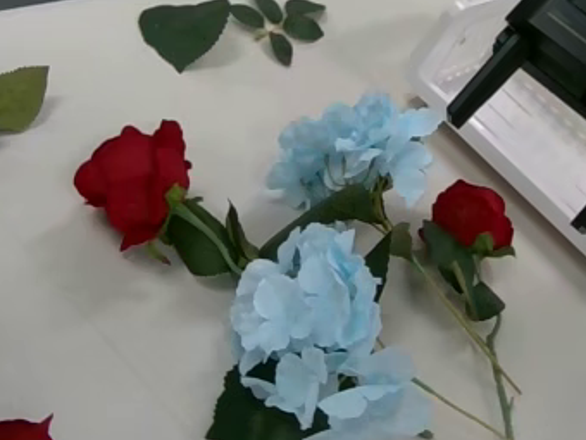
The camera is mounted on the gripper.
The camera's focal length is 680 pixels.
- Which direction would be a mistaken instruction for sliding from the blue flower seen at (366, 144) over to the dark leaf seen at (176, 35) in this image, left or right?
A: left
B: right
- B
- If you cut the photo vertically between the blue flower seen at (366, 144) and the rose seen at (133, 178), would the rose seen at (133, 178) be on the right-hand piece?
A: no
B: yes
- A
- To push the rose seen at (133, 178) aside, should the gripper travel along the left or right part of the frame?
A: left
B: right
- A
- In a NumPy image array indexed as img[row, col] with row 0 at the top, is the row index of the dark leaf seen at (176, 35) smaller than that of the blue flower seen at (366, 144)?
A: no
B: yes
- B
